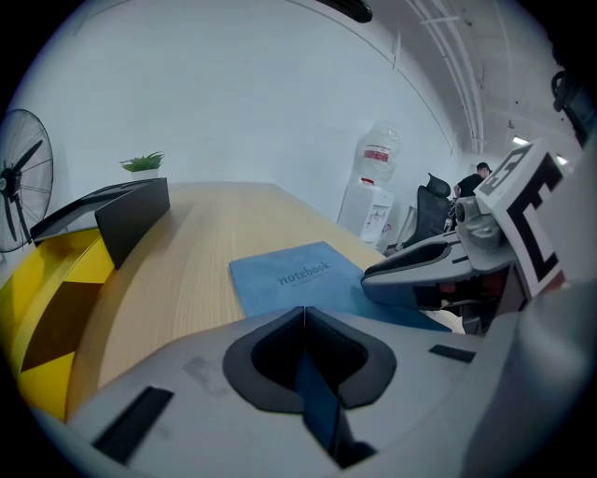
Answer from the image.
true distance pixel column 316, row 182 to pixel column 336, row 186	18.5 centimetres
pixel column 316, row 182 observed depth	95.8 centimetres
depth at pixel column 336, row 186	104.5 centimetres
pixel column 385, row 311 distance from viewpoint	13.2 centimetres
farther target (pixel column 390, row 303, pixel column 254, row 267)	pixel column 254, row 267
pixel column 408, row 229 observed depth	192.8 centimetres
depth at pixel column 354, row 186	101.2 centimetres
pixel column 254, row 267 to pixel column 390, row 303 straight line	14.6 centimetres
